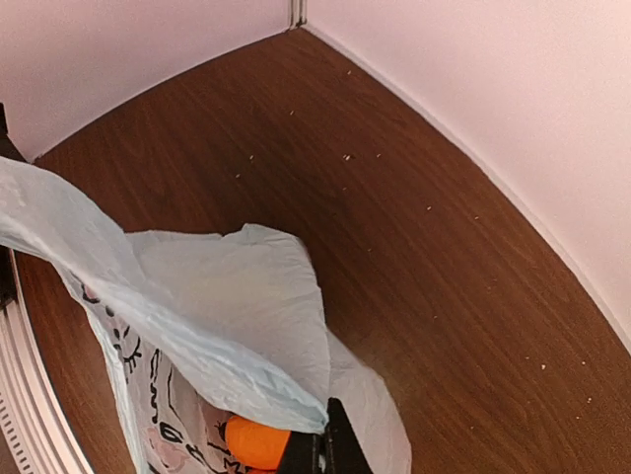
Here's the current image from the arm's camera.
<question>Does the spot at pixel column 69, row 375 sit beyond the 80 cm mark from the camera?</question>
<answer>no</answer>
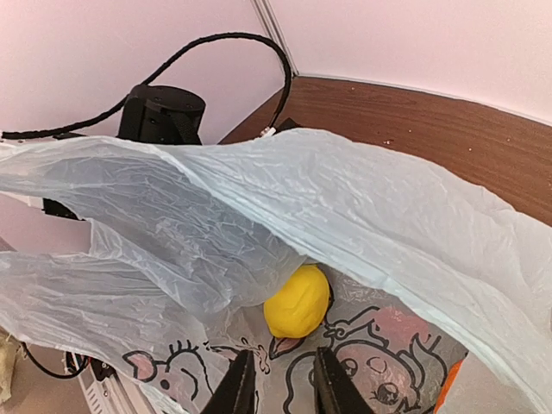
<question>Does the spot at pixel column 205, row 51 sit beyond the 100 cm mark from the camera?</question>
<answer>no</answer>
